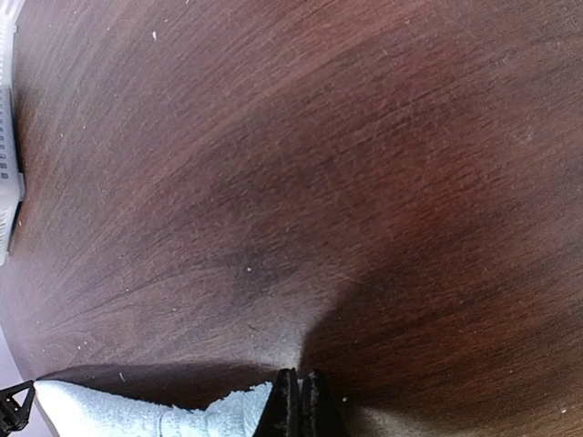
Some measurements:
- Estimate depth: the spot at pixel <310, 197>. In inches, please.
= 3.4
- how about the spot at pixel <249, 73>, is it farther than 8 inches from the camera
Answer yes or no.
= No
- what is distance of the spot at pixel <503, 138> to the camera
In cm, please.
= 6.2
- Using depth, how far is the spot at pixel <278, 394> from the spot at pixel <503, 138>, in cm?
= 8.8
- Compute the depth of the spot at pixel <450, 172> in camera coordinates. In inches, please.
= 2.7
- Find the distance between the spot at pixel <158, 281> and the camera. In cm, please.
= 12.3
